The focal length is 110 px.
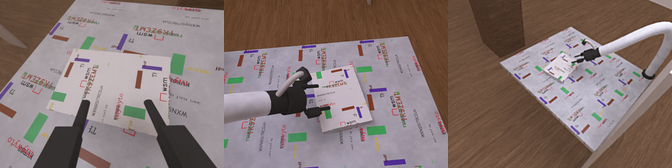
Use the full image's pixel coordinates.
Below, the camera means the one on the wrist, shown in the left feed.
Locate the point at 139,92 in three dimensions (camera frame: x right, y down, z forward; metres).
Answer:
(0.053, 0.016, 0.204)

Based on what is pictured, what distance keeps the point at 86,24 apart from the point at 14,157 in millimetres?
398

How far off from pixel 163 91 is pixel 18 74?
1.273 ft

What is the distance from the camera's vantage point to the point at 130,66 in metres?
0.231

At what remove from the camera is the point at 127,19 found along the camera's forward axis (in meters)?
0.339

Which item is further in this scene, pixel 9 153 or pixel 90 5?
pixel 90 5

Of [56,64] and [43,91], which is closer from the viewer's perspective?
[43,91]

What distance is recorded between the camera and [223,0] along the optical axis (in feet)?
3.283

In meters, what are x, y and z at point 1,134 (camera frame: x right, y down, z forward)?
(-0.252, 0.114, 0.240)

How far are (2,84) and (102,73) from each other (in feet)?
6.709

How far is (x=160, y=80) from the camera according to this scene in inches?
8.20

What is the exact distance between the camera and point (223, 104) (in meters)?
0.202

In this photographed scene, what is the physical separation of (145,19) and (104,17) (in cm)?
13.3

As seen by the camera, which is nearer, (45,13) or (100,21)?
(100,21)

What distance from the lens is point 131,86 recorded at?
0.211 metres

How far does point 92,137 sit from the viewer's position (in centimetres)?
21.0

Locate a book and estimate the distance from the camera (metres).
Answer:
(114,88), 0.215 metres

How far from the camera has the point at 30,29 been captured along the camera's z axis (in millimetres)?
2003
